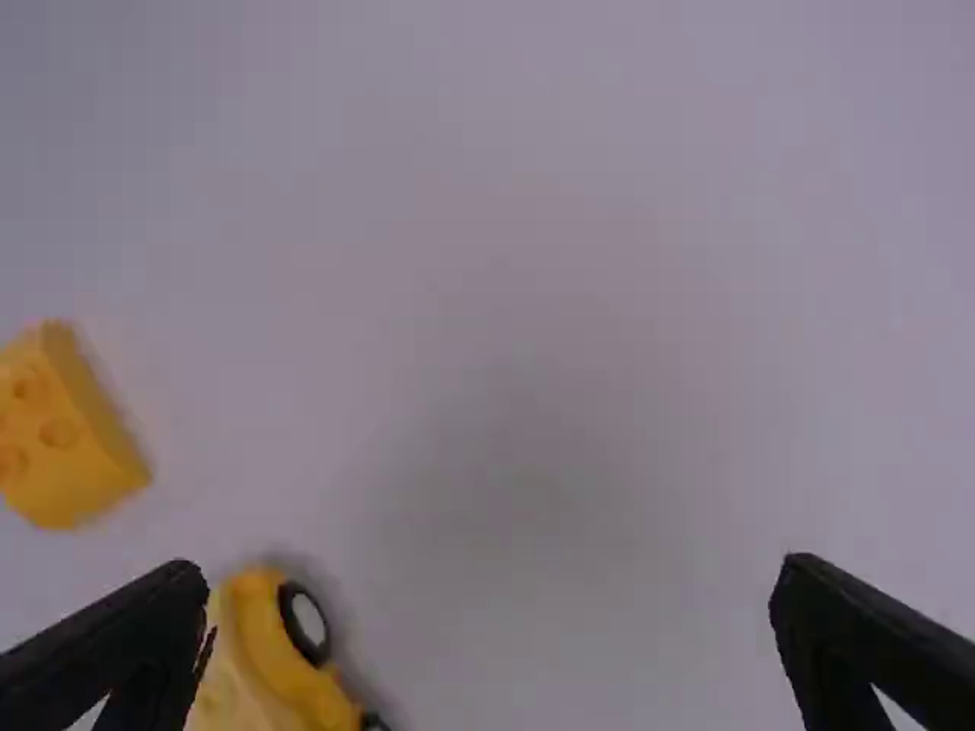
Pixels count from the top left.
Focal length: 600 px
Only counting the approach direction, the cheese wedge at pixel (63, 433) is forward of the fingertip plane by 0.08 meters.
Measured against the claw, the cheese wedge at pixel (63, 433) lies left.
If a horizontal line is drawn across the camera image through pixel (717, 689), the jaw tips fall above it.
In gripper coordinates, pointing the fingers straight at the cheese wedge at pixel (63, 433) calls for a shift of 0.13 meters to the left and 0.02 meters down.
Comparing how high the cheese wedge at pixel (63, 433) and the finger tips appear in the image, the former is higher.
